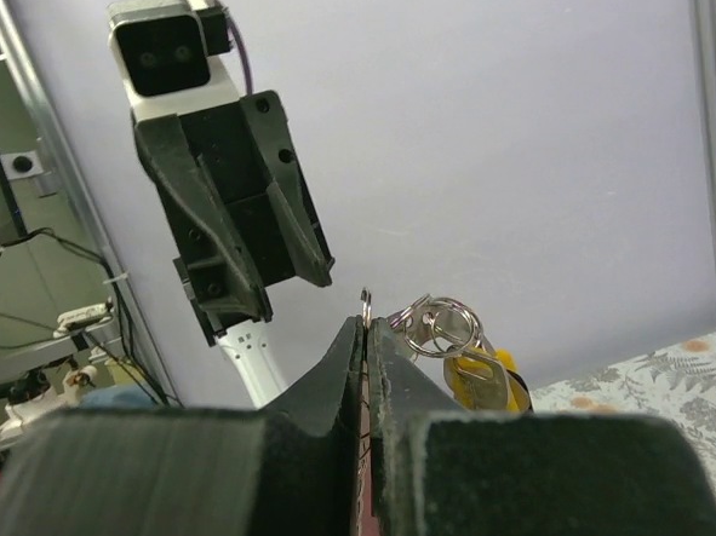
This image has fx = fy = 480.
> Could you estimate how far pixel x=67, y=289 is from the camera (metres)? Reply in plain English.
From the lens, pixel x=67, y=289 is about 2.264 m away.
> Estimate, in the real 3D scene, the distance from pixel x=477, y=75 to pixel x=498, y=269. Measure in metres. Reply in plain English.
The distance of pixel x=477, y=75 from pixel x=498, y=269 is about 0.319 m.
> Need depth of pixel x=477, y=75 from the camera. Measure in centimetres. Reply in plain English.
The camera sees pixel x=477, y=75 at a depth of 74.3 cm.
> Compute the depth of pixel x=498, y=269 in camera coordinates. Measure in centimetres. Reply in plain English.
Along the camera's viewing axis, pixel x=498, y=269 is 81.4 cm out.
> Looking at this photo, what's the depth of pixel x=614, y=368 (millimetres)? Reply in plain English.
Looking through the camera, pixel x=614, y=368 is about 780 mm away.
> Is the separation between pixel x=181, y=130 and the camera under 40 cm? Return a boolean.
True
